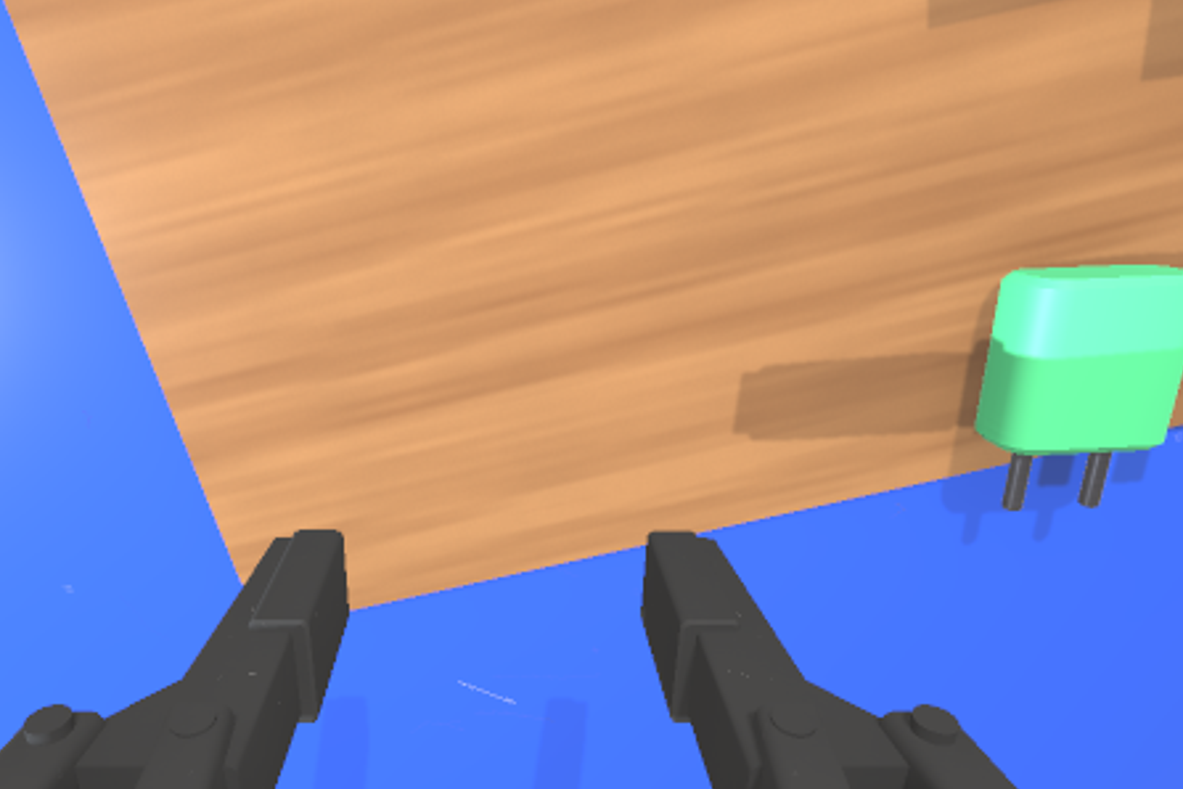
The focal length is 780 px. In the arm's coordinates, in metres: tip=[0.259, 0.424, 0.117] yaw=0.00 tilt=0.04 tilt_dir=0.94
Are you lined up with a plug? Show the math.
Plug: pixel (1086, 366)
Where the gripper would land: (490, 437)
Error right in the picture ≈ 0.129 m
Error up in the picture ≈ 0.024 m
Picture right, in the arm's axes = (cos(yaw), sin(yaw)) = (cos(0.00), sin(0.00)) = (1.000, 0.000)
Picture up, in the arm's axes = (-sin(yaw), cos(yaw)) = (0.000, 1.000)
Move = error right · picture right + error up · picture up = 0.129 · (1.000, 0.000) + 0.024 · (0.000, 1.000) = (0.129, 0.024) m
Goal = tip + move = (0.259, 0.424) + (0.129, 0.024) = (0.388, 0.448) m
Distance to move = √(0.129² + 0.024²) = 0.131 m
Lined up (within 0.02 m)? 0.131 ≥ 0.02, so no
